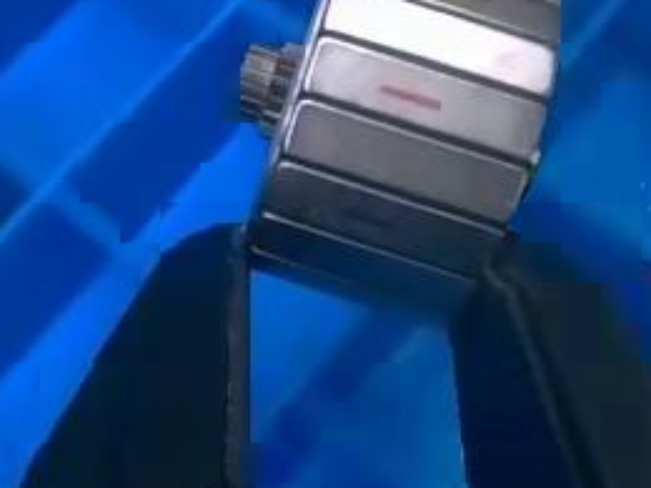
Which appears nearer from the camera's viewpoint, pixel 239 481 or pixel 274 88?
pixel 239 481

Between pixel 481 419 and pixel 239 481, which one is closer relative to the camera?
pixel 239 481

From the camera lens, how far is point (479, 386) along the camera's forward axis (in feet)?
0.299

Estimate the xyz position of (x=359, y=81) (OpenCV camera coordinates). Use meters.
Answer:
(0.003, -0.014, 0.085)

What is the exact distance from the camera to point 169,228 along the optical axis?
7.53 inches

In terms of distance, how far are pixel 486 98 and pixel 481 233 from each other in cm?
1.2

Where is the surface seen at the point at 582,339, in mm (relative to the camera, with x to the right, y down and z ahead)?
(20, 7, 80)

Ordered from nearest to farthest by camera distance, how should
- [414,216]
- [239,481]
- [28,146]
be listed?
[239,481]
[414,216]
[28,146]

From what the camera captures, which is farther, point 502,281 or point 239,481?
point 502,281

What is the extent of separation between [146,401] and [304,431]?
0.297 feet

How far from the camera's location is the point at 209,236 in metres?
0.096

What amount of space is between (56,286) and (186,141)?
0.037 m

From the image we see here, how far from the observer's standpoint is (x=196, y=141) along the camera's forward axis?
191mm

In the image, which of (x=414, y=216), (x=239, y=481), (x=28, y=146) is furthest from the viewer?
(x=28, y=146)

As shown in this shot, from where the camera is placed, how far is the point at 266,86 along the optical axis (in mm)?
94

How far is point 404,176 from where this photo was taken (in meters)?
0.085

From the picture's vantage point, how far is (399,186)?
0.279ft

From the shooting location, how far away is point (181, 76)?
0.178 meters

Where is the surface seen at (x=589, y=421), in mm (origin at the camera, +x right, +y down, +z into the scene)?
(18, 12, 71)

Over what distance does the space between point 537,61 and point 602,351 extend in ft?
0.090

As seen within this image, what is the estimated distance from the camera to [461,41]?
8.9 centimetres
